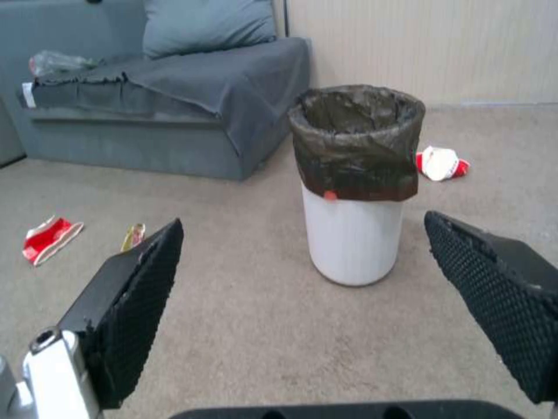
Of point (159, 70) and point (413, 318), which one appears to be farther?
point (159, 70)

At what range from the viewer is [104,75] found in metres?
1.12

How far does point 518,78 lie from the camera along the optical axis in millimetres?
1265

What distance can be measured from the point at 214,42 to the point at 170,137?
0.51 meters

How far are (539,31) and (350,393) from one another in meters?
1.44

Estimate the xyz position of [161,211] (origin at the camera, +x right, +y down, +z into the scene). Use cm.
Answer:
(-38.6, -0.3, 94.6)

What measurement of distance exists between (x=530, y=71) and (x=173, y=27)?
164.8 cm

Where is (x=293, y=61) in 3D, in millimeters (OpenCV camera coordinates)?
(66, -497, 1253)

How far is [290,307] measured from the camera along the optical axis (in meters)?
0.60

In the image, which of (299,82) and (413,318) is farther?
(299,82)

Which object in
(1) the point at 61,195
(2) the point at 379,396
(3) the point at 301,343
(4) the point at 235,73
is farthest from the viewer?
(1) the point at 61,195

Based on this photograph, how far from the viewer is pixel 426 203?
0.81 meters

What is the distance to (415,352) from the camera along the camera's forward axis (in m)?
0.48

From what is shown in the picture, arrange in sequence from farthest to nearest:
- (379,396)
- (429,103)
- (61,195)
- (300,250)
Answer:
1. (429,103)
2. (61,195)
3. (300,250)
4. (379,396)

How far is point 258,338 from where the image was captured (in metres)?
0.55

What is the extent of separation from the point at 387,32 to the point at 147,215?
1.26 metres

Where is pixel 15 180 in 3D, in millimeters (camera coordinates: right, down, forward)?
(-1233, -113, 1331)

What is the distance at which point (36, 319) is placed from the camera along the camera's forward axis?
63.5 centimetres

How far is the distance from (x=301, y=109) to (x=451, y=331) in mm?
433

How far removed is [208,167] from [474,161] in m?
0.95

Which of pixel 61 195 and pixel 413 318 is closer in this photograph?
pixel 413 318

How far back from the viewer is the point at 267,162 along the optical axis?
1171mm

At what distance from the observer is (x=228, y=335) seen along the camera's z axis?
558 mm
